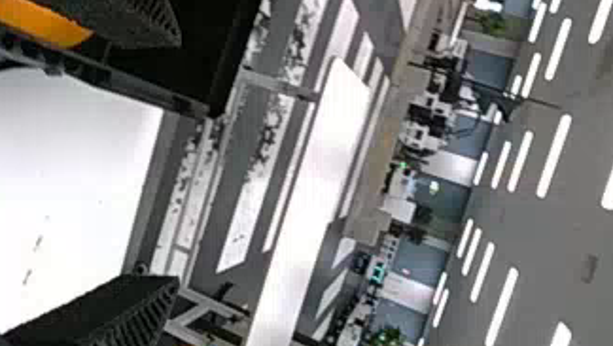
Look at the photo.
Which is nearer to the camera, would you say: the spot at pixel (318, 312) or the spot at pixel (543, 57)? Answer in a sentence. Between the spot at pixel (318, 312) and the spot at pixel (543, 57), the lens is nearest to the spot at pixel (318, 312).
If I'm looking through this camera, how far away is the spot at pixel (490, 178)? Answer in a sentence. Judging by eye, the spot at pixel (490, 178) is 11.23 m from the camera.
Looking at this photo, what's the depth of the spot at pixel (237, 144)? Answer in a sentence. Measured from the camera, the spot at pixel (237, 144) is 2.43 m away.
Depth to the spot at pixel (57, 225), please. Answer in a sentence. Seen from the camera, the spot at pixel (57, 225) lies at a depth of 0.46 m.
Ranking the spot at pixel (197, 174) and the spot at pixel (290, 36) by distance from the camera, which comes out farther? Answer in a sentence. For the spot at pixel (197, 174) versus the spot at pixel (290, 36), the deeper object is the spot at pixel (290, 36).
